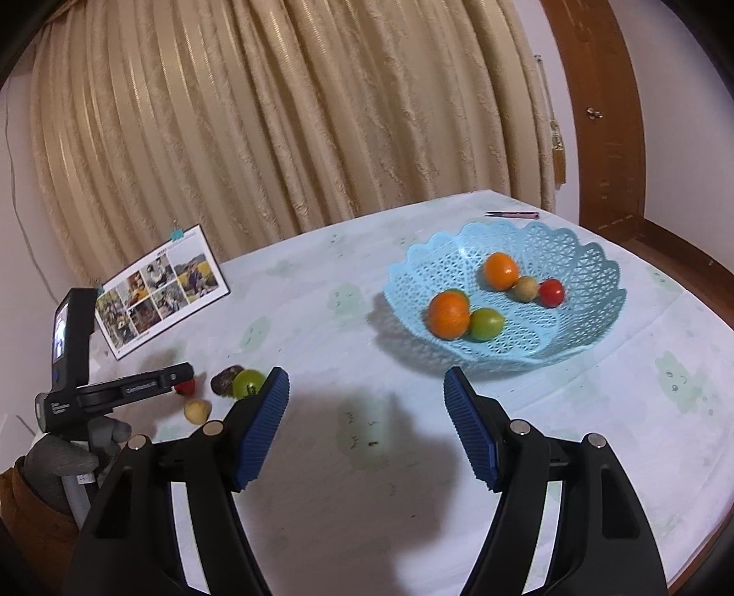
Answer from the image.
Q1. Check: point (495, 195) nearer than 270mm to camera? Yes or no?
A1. No.

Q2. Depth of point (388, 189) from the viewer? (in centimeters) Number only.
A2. 94.2

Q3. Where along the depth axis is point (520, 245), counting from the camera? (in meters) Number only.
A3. 0.276

